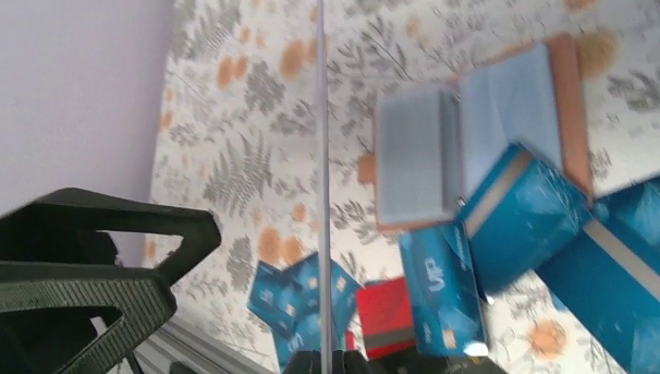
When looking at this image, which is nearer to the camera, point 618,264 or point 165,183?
point 618,264

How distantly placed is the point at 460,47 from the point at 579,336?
20.5cm

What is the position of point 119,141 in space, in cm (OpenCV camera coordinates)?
(-33.7, -7.2, 74.2)

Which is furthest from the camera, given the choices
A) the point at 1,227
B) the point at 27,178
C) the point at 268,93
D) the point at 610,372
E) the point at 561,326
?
the point at 27,178

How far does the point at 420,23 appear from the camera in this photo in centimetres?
37.0

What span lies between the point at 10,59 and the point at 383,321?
632 millimetres

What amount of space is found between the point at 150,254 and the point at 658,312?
66.5cm

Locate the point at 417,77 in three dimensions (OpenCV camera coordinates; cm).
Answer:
(6.7, -8.4, 36.5)

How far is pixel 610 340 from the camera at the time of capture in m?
0.241

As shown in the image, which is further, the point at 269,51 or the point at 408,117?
the point at 269,51

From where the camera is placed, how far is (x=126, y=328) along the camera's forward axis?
0.141 metres

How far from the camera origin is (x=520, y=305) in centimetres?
28.0

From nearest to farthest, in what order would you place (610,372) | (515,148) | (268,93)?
(610,372), (515,148), (268,93)

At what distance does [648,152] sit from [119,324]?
0.258m

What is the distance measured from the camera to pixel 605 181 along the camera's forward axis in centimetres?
25.5

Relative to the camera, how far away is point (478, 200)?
0.300 m

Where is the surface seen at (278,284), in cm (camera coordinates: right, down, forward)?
(-5.2, 9.6, 45.8)

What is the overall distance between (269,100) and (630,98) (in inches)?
13.85

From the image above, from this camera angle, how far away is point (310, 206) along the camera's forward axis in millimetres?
442

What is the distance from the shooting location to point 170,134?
0.715 m

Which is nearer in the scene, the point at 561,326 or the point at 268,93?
the point at 561,326

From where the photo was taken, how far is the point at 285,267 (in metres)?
0.459

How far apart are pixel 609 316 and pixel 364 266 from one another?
182 mm
